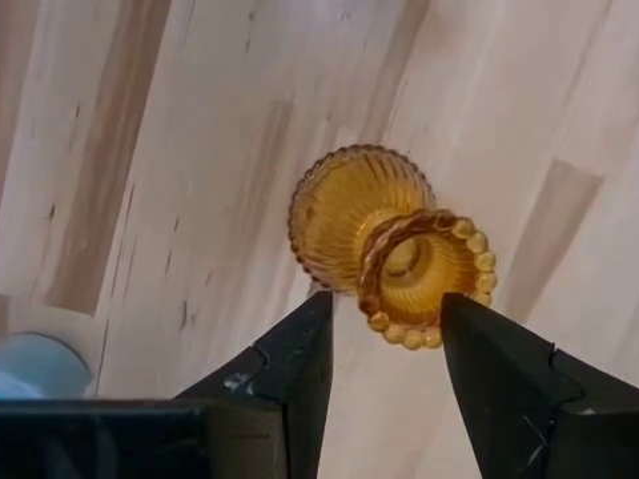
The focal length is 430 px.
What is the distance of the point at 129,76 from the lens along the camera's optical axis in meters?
0.177

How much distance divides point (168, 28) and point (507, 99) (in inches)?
5.89

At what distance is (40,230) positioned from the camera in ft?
0.611

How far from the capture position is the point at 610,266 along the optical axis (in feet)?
0.720

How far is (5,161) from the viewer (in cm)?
17.9

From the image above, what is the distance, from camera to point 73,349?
19.9 cm

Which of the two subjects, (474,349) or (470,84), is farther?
(470,84)

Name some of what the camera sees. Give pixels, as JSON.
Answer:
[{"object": "amber glass holder", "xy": [389, 249]}]

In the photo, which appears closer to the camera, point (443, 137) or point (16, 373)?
point (16, 373)

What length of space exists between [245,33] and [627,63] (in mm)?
179

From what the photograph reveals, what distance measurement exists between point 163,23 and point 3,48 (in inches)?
2.33

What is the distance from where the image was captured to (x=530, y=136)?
0.653 ft

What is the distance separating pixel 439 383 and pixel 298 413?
177mm

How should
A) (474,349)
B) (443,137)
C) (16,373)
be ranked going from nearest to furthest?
1. (474,349)
2. (16,373)
3. (443,137)

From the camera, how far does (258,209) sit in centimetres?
19.4

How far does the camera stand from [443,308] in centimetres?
9.9

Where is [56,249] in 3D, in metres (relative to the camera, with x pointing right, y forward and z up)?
(-0.110, 0.188, -0.004)

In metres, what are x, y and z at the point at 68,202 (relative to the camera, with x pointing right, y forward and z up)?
(-0.103, 0.185, 0.015)
